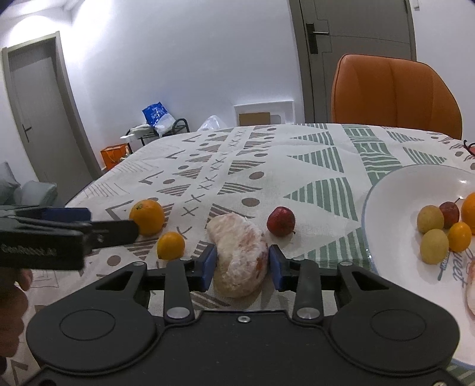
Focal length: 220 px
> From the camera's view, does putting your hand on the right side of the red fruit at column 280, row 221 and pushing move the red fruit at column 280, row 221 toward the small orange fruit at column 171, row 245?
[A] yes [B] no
A
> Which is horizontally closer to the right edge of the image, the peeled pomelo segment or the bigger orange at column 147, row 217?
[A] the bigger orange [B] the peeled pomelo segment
B
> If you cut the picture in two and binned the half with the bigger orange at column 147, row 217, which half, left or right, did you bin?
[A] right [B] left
B
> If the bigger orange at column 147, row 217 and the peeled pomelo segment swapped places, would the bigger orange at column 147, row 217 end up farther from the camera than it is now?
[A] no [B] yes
A
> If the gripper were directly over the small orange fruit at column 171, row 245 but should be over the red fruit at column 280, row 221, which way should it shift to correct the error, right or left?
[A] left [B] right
B
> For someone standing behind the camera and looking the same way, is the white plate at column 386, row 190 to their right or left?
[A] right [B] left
A
